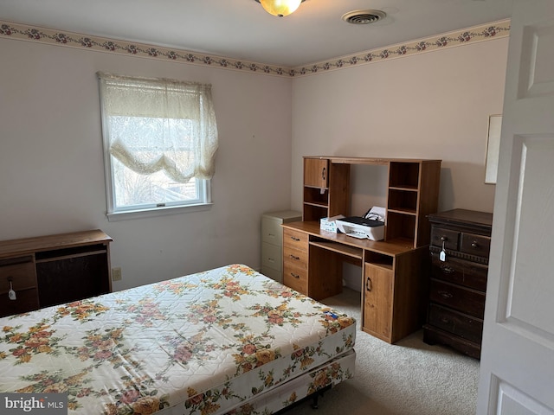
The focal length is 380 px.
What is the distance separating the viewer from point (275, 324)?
215 centimetres

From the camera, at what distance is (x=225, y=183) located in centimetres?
402

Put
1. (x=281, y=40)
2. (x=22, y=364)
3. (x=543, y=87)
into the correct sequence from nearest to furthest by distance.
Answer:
(x=543, y=87) < (x=22, y=364) < (x=281, y=40)

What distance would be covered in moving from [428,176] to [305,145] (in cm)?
170

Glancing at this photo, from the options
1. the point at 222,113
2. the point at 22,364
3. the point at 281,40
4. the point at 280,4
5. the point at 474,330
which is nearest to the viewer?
the point at 22,364

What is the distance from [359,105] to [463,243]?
1.74m

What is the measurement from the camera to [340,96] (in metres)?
3.86

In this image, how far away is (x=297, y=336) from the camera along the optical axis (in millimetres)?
2023

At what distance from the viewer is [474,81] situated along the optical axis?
286 centimetres

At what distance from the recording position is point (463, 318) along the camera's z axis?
8.69 feet

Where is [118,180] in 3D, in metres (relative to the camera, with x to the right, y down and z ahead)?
(-1.44, -0.25, 3.41)

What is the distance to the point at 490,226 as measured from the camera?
239 centimetres

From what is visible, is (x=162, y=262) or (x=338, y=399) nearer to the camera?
(x=338, y=399)

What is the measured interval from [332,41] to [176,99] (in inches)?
60.2

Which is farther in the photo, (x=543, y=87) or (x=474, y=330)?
(x=474, y=330)

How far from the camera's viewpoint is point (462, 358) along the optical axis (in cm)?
270

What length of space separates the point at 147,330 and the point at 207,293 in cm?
57

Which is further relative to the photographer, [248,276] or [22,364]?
[248,276]

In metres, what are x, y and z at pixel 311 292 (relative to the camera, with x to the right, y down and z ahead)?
(0.33, 0.83, 3.67)

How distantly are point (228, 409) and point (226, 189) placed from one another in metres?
2.58

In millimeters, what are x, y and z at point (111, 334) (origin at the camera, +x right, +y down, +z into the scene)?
(-899, 688, 2035)

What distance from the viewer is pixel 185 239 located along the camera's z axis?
3838mm

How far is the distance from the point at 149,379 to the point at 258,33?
8.40 feet
